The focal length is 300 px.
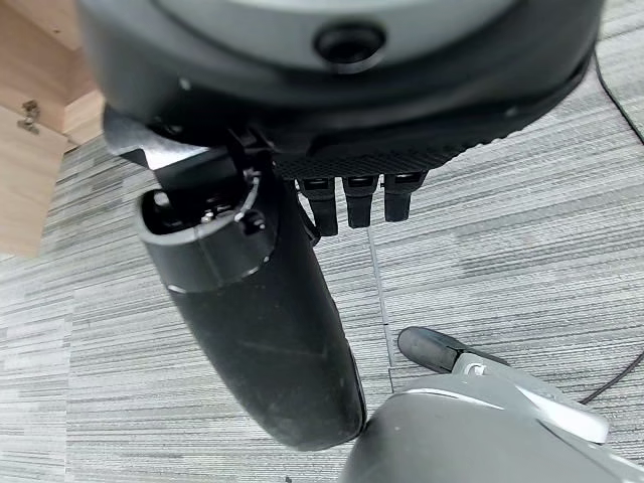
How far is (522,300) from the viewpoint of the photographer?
21.87 inches

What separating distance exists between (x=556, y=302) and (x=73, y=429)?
1.384m

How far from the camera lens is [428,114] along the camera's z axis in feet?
0.171

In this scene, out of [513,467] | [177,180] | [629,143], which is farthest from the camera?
[629,143]

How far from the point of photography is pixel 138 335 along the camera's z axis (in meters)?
0.927

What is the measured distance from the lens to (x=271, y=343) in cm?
7.6

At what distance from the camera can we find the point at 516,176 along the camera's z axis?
59.2cm

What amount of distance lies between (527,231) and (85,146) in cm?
151.7

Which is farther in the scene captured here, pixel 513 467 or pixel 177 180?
pixel 513 467

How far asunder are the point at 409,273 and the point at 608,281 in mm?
327

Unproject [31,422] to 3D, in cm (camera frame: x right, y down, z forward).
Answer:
(-105.1, 62.0, 109.2)

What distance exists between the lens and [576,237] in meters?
0.541

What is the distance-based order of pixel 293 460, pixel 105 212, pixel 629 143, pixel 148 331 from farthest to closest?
1. pixel 105 212
2. pixel 148 331
3. pixel 293 460
4. pixel 629 143

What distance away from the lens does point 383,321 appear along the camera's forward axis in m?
0.640

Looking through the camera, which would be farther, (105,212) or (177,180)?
(105,212)

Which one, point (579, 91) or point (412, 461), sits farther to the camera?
point (579, 91)

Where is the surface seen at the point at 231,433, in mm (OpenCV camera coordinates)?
(-215, 439, 738)

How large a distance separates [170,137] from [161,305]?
0.978 meters

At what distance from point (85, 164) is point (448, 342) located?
55.92 inches

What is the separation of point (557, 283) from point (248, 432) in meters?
0.722

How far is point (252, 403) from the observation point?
0.086 meters

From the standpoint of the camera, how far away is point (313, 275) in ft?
0.262

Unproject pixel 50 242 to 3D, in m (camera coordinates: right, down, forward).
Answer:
(-1.099, -0.040, 1.241)
